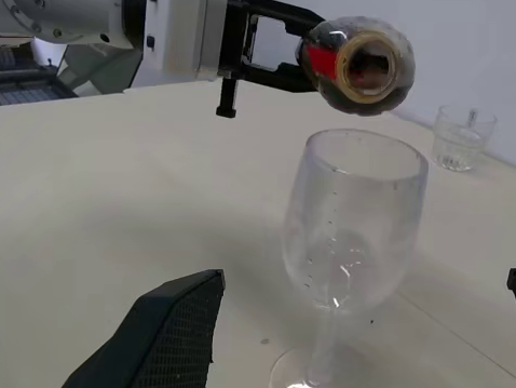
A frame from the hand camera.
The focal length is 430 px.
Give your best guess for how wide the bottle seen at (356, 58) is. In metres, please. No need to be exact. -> 0.05
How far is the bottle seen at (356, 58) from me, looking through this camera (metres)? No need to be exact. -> 0.21
